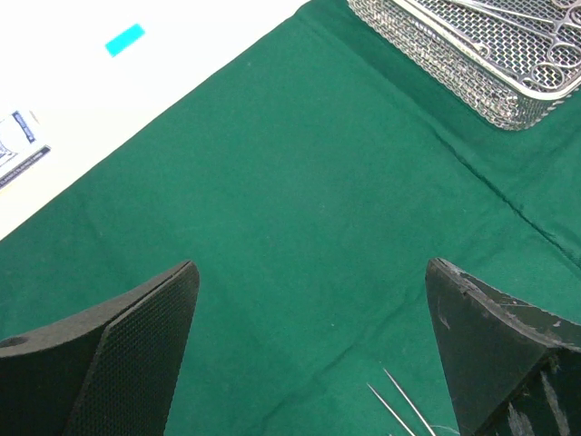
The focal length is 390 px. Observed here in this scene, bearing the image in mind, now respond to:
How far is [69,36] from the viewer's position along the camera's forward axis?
1.626ft

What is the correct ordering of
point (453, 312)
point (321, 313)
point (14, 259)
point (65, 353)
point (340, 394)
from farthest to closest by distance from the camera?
point (14, 259), point (321, 313), point (340, 394), point (453, 312), point (65, 353)

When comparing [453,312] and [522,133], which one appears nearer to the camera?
[453,312]

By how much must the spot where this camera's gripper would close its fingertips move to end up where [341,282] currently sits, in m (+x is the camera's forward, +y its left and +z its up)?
(0.185, -0.036, -0.036)

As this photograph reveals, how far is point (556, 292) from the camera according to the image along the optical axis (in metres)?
0.299

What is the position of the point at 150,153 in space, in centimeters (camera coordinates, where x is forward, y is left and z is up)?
(41.3, 14.4, 6.6)

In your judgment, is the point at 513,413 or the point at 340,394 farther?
the point at 340,394

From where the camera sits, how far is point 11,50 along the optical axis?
1.652 ft

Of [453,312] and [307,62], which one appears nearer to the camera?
[453,312]

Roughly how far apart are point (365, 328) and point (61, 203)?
0.329 meters

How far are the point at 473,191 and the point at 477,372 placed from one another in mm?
270

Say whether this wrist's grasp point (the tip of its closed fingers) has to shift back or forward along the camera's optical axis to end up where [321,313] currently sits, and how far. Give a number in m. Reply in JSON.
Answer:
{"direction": "forward", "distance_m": 0.179}

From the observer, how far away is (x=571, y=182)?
32.2 cm

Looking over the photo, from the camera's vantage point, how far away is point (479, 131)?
0.351m

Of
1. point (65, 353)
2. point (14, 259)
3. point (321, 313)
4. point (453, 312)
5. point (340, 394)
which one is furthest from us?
point (14, 259)

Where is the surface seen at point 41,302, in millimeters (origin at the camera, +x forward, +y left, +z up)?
(382, 236, -81)

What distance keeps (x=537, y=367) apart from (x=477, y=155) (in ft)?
1.015

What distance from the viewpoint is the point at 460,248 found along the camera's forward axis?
32.3 cm

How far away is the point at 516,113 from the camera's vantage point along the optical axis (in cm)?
31.3

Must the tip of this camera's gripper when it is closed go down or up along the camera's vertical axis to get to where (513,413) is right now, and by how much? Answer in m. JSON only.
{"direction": "down", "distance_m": 0.023}

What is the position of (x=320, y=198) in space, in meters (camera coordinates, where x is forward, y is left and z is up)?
(0.362, -0.028, 0.018)

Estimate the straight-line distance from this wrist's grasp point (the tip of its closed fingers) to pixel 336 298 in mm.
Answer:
190

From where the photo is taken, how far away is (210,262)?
1.186 feet

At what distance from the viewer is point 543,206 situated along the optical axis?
0.320m

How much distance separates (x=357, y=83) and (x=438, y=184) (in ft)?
0.440

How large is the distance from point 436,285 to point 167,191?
1.040ft

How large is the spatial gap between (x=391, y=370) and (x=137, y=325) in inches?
10.04
